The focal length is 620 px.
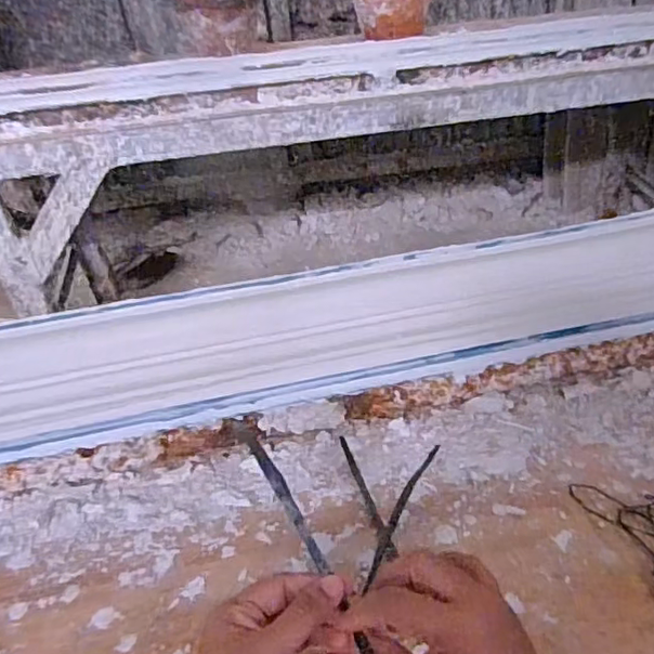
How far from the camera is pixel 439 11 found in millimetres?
2268

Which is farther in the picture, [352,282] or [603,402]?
[352,282]

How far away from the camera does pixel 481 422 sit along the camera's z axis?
1.845ft

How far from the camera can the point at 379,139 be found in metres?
2.530

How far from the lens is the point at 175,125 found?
4.381ft

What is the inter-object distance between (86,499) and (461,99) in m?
1.210

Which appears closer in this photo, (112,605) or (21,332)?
(112,605)

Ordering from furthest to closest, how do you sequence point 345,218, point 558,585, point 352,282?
1. point 345,218
2. point 352,282
3. point 558,585

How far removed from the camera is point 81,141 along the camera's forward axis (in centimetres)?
132.1

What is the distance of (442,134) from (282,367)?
86.59 inches

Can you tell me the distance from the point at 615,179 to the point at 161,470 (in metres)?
2.314

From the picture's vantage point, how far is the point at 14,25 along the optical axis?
6.782 ft

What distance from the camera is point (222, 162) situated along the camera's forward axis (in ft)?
8.334

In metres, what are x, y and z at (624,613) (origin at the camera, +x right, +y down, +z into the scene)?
(0.200, 0.192, 0.421)

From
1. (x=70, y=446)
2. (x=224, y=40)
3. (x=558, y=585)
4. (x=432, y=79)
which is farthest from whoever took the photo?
(x=224, y=40)

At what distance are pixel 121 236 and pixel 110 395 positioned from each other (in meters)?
2.073

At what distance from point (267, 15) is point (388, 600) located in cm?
218.8

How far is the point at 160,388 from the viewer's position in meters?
0.564

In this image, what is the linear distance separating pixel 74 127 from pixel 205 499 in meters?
1.050

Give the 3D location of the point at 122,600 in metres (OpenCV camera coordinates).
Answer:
(-0.147, 0.197, 0.477)

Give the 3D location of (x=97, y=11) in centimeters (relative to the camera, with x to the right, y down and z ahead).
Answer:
(-77.0, -106.5, 208.9)

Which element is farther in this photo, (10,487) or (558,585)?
(10,487)

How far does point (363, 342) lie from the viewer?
57.4cm
